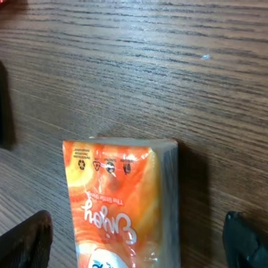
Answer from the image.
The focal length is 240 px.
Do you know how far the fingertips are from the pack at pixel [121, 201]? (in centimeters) 1.0
